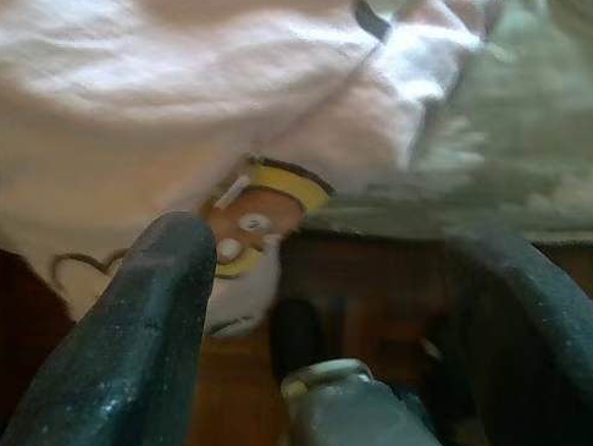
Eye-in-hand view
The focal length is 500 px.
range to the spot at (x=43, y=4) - 19.2 cm
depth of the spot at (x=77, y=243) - 24.4 cm
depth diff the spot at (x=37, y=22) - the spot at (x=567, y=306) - 12.5 cm
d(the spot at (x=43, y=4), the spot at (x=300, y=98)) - 10.9 cm
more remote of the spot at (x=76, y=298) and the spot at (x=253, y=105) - the spot at (x=76, y=298)
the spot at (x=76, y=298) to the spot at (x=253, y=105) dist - 15.5 cm
